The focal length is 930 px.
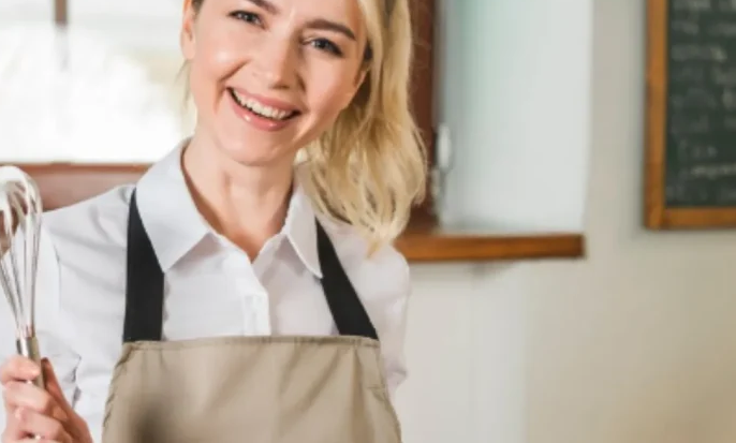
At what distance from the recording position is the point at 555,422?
1.29m

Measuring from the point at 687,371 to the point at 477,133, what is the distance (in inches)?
18.2

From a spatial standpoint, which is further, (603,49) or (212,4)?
(603,49)

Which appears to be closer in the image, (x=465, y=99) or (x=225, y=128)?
(x=225, y=128)

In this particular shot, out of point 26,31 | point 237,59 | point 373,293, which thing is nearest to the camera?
point 237,59

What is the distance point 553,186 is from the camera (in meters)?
1.29

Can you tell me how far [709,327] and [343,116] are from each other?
71cm

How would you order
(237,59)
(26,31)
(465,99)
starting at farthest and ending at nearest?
(465,99) > (26,31) > (237,59)

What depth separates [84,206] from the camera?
85 cm

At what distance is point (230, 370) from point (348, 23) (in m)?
0.32

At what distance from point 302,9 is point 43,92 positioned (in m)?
0.52

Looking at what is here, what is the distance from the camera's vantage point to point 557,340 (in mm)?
1280

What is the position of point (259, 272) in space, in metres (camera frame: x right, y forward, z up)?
(-0.10, 0.86, -0.05)

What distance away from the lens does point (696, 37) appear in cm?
130

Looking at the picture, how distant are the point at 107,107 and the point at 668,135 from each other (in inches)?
30.0

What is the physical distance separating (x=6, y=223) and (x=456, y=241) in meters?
0.63

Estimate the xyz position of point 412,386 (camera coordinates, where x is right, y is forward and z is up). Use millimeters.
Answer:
(59, 1241, -220)

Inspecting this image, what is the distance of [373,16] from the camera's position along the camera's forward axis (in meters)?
0.84

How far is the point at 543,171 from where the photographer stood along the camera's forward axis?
1.30 metres

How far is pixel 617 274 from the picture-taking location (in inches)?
51.3

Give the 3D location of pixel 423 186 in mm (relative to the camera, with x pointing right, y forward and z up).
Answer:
(72, 1214, 46)

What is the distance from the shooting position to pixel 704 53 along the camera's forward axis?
1.31 meters

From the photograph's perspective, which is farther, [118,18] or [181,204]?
[118,18]
